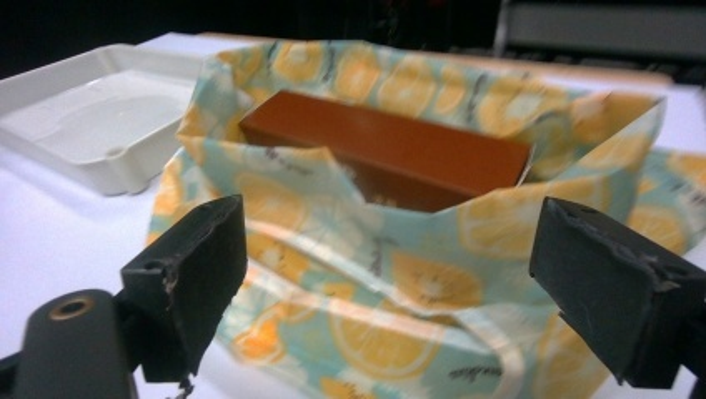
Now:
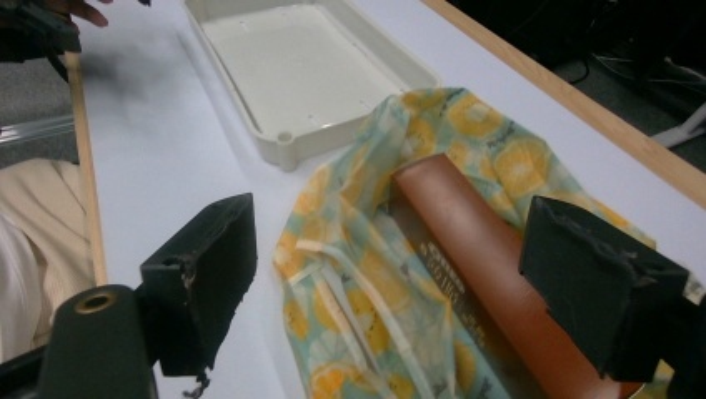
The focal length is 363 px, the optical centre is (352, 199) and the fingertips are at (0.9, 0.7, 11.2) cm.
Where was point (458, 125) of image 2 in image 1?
[288, 74]
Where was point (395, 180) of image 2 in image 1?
[244, 126]
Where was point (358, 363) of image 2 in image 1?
[282, 293]
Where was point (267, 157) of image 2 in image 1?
[107, 190]
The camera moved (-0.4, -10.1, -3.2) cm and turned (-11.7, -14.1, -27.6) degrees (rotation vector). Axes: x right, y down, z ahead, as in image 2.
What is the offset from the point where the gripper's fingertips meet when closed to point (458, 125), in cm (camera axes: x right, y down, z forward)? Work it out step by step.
Same point in image 1: (288, 74)
Lens distortion: small
Corrected for the turn = (288, 74) rotated by (11.7, 14.1, 27.6) degrees = (464, -11)
Parallax in y = -11 - 125 = -136 px
Pixels from centre = -11 - 199 = -210 px
Depth = (focal length * move down - pixels from centre * move ahead) / parallax = (363 * (-10.1) - (-210) * (-3.2)) / (-136) = (-3666.3 - 672) / (-136) = -4338.3 / (-136) = 31.9 cm
Right of the camera = (x - centre x) * depth / focal length = (458 - 352) * 31.9 / 363 = 9.3 cm
Down from the camera = (y - centre y) * depth / focal length = (125 - 199) * 31.9 / 363 = -6.5 cm
From the fingertips = (right, down, depth) - fingertips = (9.3, -6.5, 31.9) - (0.9, 0.7, 11.2) = (8.4, -7.2, 20.7) cm
Between the fingers? no
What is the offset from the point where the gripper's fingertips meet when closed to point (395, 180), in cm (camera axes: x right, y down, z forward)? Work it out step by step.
Same point in image 1: (244, 126)
Lens distortion: small
Corrected for the turn = (244, 126) rotated by (11.7, 14.1, 27.6) degrees = (395, 27)
Parallax in y = 27 - 180 = -153 px
Pixels from centre = 27 - 199 = -172 px
Depth = (focal length * move down - pixels from centre * move ahead) / parallax = (363 * (-10.1) - (-172) * (-3.2)) / (-153) = (-3666.3 - 550.4) / (-153) = -4216.7 / (-153) = 27.6 cm
Right of the camera = (x - centre x) * depth / focal length = (395 - 352) * 27.6 / 363 = 3.3 cm
Down from the camera = (y - centre y) * depth / focal length = (180 - 199) * 27.6 / 363 = -1.4 cm
From the fingertips = (right, down, depth) - fingertips = (3.3, -1.4, 27.6) - (0.9, 0.7, 11.2) = (2.4, -2.1, 16.4) cm
Between the fingers? no
